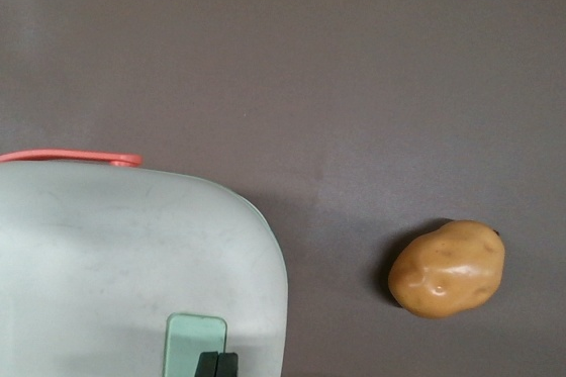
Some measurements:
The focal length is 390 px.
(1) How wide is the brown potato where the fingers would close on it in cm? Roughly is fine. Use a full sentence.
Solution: The brown potato is approximately 9 cm in width.
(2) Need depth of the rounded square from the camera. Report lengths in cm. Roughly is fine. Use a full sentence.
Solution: The camera sees the rounded square at a depth of 17 cm.
